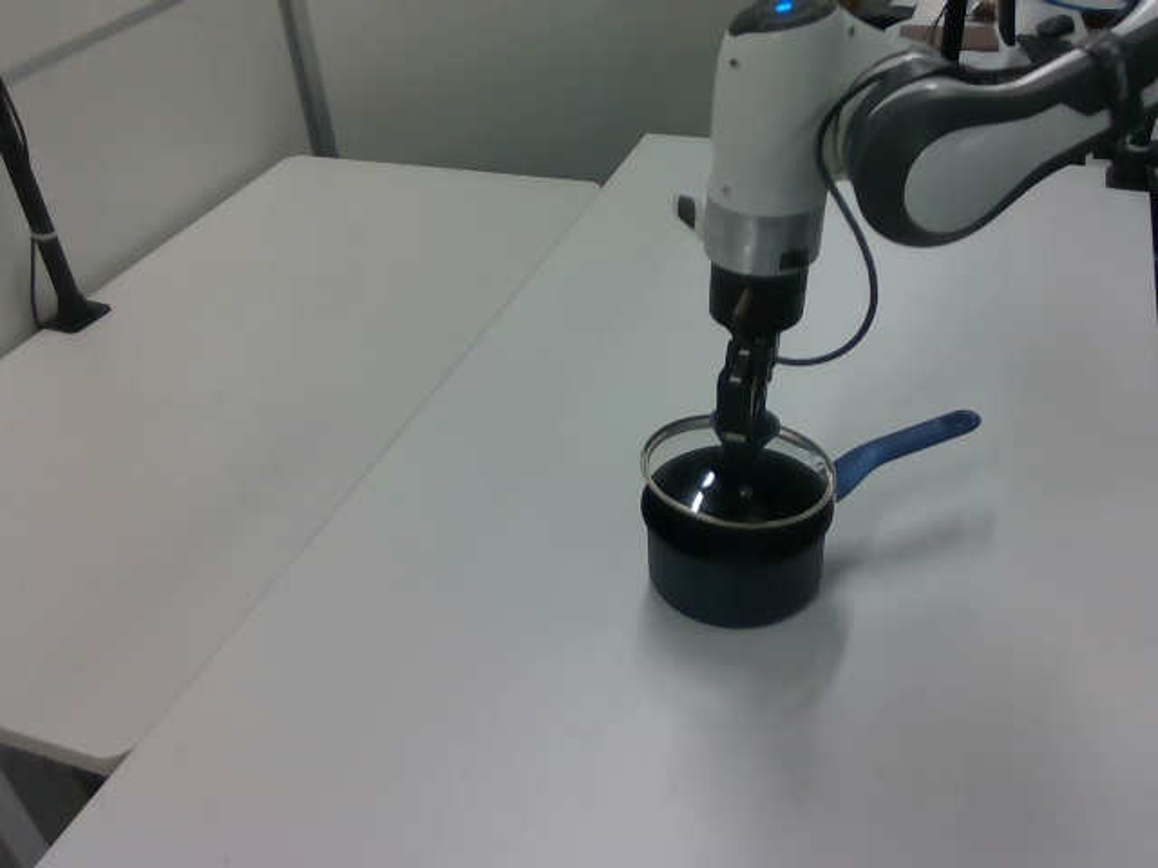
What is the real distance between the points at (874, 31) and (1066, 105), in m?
0.140
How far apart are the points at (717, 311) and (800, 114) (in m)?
0.170
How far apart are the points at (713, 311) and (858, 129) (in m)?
0.186
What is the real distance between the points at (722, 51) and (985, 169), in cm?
19.2
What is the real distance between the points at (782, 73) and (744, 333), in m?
0.200
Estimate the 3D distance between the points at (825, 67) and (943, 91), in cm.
8.0
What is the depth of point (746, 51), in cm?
72.0
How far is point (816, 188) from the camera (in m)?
0.778
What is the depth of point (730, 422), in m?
0.868
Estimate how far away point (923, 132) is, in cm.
66.6
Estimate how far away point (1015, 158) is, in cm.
67.5
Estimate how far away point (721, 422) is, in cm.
86.4
